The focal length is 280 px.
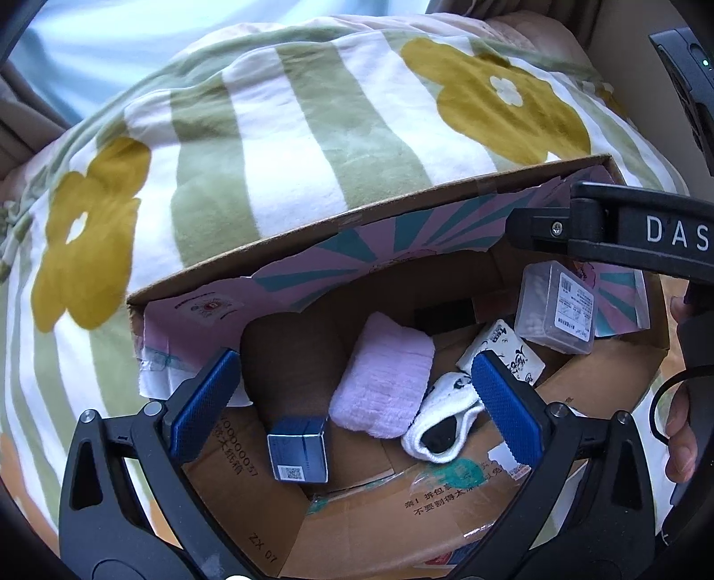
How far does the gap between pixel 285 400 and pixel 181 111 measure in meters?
0.32

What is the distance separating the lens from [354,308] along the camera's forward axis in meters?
0.19

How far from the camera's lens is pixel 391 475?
167 mm

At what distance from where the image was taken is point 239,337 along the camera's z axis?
0.18 metres

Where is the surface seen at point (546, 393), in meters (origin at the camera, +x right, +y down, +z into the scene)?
(0.151, 0.093, 0.166)

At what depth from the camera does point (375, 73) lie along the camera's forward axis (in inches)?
9.58

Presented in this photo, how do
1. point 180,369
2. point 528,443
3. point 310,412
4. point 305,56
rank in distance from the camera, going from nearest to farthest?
point 528,443 < point 180,369 < point 310,412 < point 305,56

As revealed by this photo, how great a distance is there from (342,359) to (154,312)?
0.12 metres

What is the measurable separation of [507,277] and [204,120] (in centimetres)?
32.9

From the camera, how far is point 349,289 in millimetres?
193

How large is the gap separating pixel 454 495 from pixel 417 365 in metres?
0.09

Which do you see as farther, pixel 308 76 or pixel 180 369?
pixel 308 76

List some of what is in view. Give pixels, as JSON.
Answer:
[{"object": "cardboard box", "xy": [313, 232]}, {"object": "flowered blanket", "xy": [290, 134]}]

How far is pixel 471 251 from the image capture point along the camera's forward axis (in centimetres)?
20.3

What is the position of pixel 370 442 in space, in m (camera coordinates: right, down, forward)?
(0.010, 0.120, 0.174)

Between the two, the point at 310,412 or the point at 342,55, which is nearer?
the point at 310,412

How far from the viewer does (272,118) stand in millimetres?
224

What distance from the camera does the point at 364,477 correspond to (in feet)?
0.55
